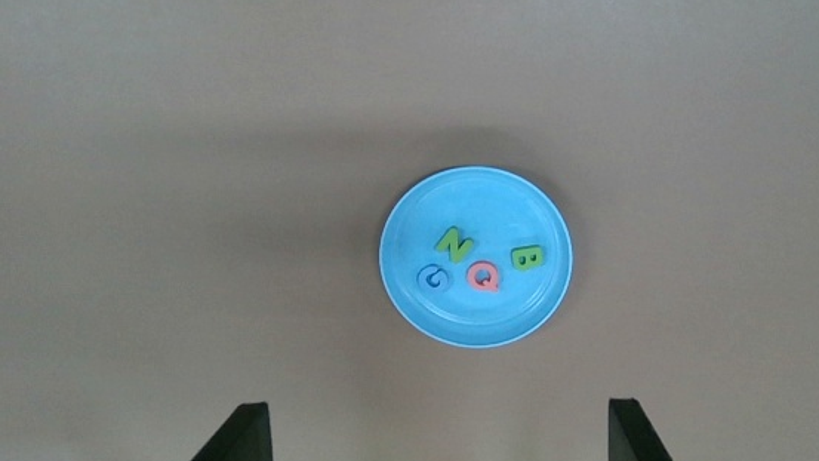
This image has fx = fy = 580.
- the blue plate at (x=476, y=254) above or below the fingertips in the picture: above
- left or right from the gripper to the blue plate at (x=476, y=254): right
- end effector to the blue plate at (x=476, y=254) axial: 439 mm
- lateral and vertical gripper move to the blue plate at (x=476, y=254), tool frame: 14 mm to the right, then 47 mm down
